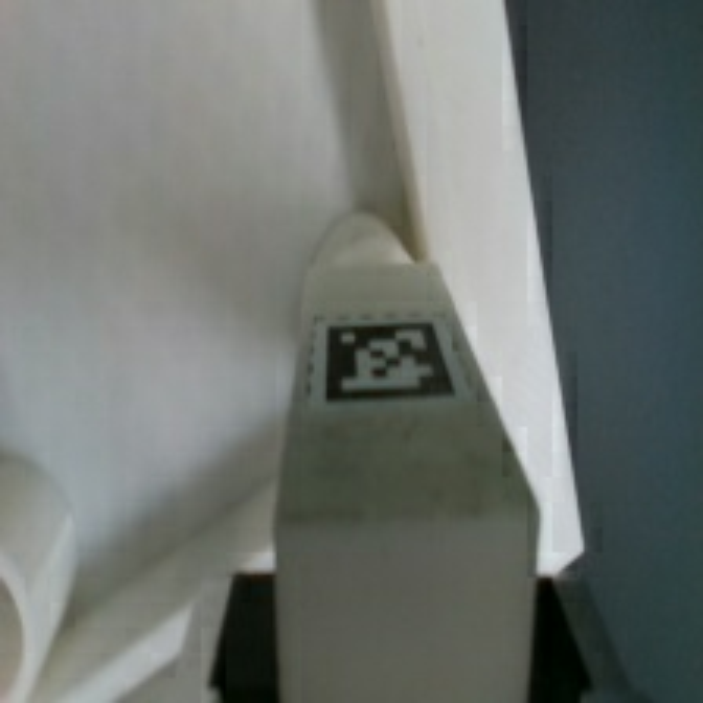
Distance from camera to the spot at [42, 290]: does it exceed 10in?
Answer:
No.
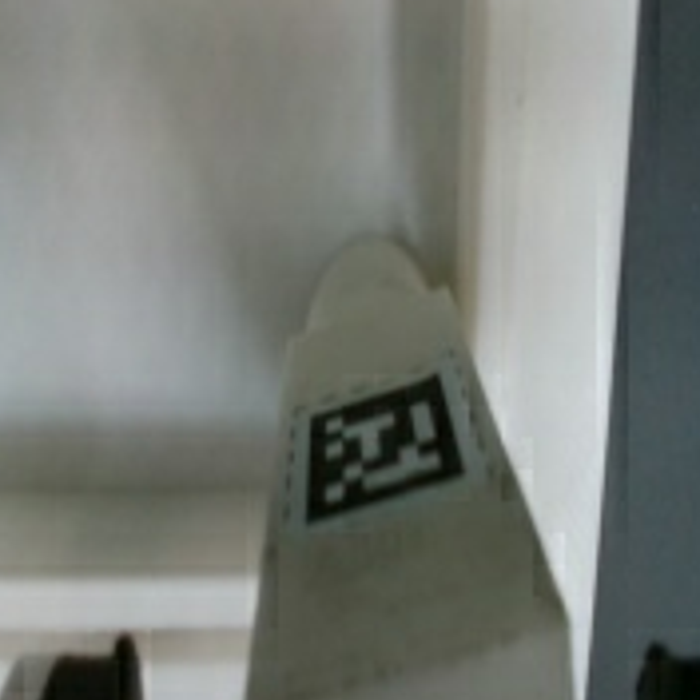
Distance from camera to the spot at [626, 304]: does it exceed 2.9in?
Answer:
Yes.
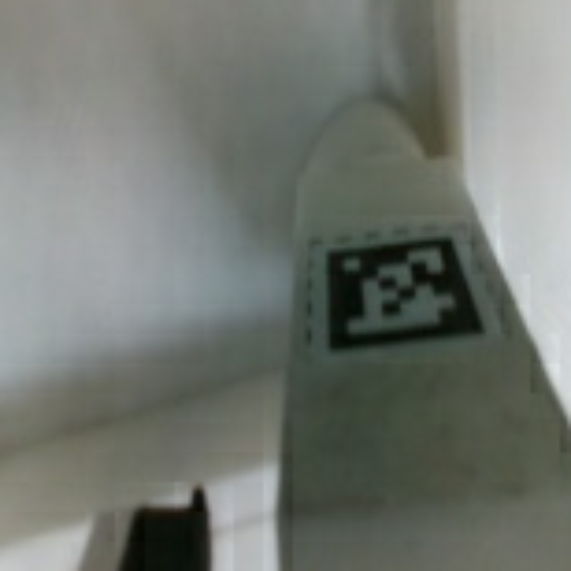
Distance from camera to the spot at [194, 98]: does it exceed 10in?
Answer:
No.
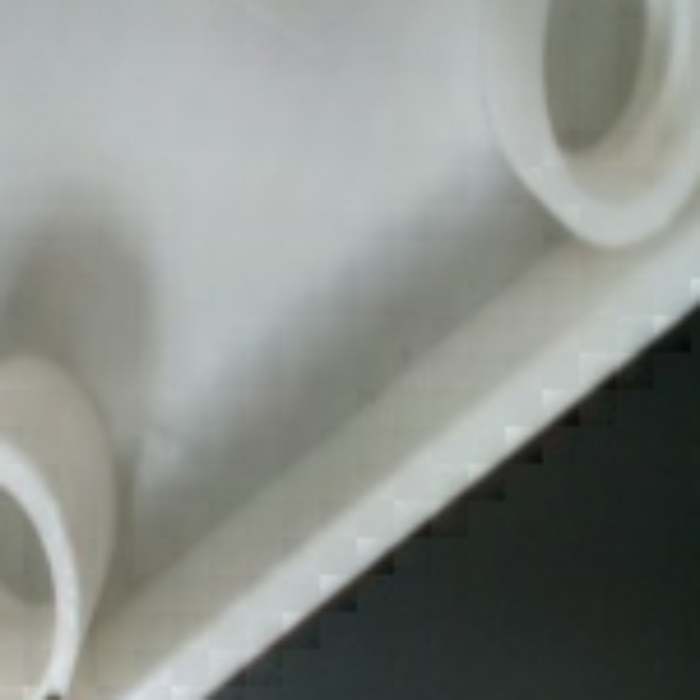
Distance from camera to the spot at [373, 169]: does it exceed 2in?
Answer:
Yes.
